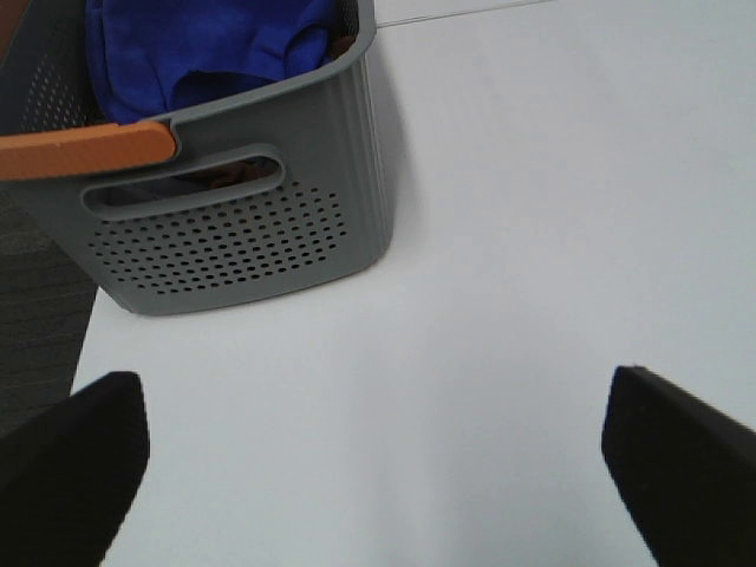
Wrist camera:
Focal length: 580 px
how much sideways and how much vertical for the gripper to target the orange handle
Measure in centimeters.
Answer: left: 15.2 cm, up: 1.4 cm
Is the grey perforated basket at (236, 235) left or right of the gripper, and by how much, in centimeters?
Answer: left: 9.1 cm
How far forward of the tool tip is the orange handle, along the tool axis, in centimeters?
Answer: 21.3 cm
